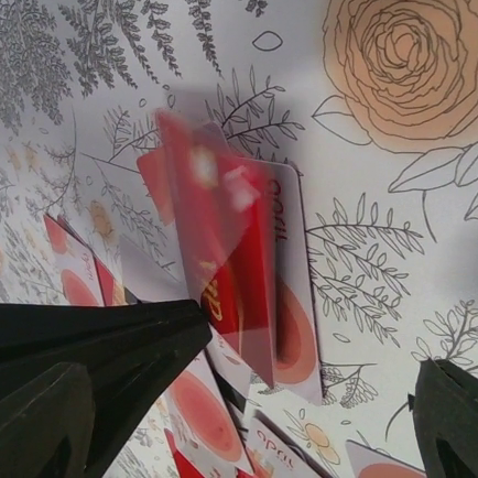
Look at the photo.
Question: does the card at pixel (73, 254) fall within 0.1 meters of gripper tips
Reply YES or NO.
Answer: NO

